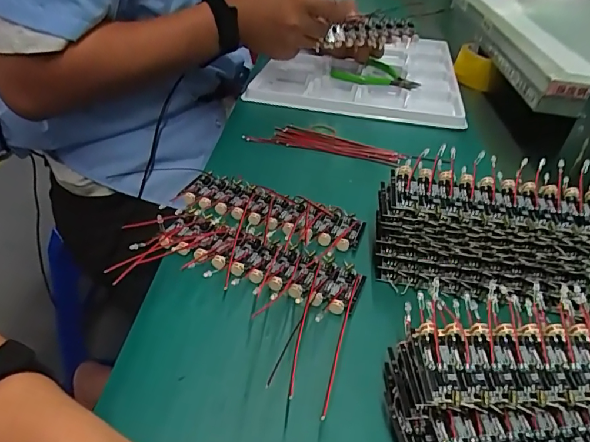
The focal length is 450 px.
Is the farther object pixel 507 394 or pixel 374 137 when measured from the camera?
pixel 374 137

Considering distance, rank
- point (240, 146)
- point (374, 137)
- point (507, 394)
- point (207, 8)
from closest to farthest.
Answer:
point (507, 394) → point (207, 8) → point (374, 137) → point (240, 146)

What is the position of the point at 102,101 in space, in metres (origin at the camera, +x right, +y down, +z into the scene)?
(-0.244, -0.152, 0.568)

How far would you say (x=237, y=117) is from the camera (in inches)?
24.66

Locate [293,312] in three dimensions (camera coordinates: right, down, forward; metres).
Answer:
(-0.001, 0.064, 0.312)

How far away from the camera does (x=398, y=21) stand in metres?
0.664

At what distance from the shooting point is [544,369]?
24.9 cm

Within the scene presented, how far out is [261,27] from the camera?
588 mm

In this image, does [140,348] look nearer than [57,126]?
Yes

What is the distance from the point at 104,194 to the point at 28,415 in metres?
0.475

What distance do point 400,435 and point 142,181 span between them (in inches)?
19.79

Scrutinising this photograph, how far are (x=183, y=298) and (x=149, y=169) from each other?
37.1cm

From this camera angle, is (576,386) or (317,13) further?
(317,13)

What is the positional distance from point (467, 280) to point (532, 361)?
0.303 ft

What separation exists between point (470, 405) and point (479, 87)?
0.661 metres

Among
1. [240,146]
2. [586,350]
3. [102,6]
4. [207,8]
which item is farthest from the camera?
[240,146]

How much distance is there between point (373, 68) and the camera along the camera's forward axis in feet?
2.276

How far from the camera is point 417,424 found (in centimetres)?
24.2

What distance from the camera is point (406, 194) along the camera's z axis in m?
0.325

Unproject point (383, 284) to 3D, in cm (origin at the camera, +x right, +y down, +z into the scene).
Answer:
(6.7, 4.8, 33.9)

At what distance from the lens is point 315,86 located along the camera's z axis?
24.72 inches

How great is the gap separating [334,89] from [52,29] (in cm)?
35.6

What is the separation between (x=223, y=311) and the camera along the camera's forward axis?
30.6 centimetres
